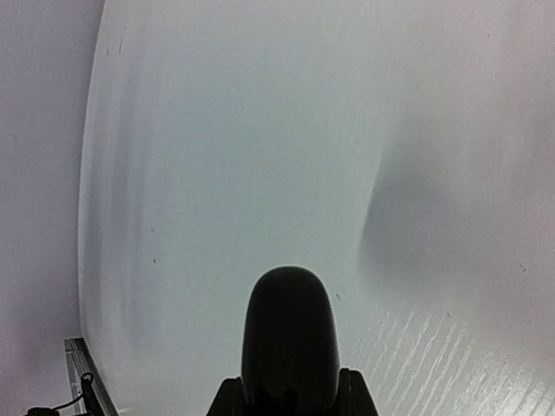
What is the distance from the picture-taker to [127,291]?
378 mm

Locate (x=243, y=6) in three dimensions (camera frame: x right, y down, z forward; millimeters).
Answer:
(-20, -119, 201)

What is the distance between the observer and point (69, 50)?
492mm

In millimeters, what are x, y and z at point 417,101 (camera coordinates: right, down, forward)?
(50, -38, 125)

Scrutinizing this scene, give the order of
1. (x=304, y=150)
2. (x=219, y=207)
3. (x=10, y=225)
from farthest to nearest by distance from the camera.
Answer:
1. (x=10, y=225)
2. (x=219, y=207)
3. (x=304, y=150)

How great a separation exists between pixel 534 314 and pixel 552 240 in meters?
0.023

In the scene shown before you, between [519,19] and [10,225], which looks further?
[10,225]

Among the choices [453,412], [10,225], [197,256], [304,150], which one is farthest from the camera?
[10,225]

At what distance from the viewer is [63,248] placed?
590mm

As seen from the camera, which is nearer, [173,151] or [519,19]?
[519,19]

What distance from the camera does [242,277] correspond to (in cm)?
21.0

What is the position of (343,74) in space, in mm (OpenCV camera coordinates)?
(27, -56, 149)

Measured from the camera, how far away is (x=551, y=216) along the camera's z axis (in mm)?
91

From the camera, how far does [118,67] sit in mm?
391

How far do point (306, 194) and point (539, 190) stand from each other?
9.9cm

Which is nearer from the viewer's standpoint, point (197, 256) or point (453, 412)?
point (453, 412)

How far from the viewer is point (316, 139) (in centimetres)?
16.3

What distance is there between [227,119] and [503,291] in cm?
17.1

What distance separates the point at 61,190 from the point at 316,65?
21.62 inches

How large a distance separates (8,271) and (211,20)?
569mm

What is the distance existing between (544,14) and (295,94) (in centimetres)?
11.3

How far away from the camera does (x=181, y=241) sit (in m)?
0.267

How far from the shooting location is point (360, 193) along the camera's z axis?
0.147 meters
